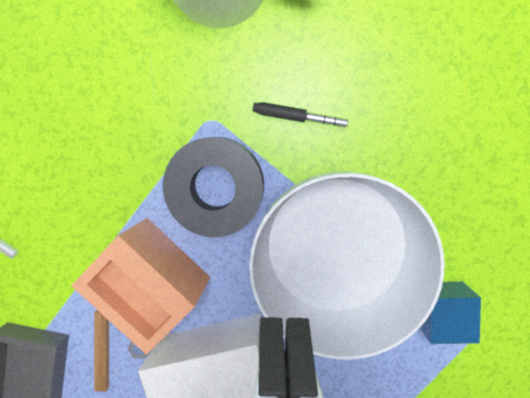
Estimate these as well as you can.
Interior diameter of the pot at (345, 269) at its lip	0.115 m
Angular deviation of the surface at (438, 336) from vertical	90 deg
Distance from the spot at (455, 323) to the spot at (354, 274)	0.074 m
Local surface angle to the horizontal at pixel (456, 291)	90 deg
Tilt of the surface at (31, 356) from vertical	90 deg
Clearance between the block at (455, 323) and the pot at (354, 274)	0.008 m
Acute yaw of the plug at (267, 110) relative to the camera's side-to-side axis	10 deg
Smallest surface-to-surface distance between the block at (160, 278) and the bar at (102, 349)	0.030 m
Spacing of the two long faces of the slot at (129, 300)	0.024 m
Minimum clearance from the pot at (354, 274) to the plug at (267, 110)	0.033 m
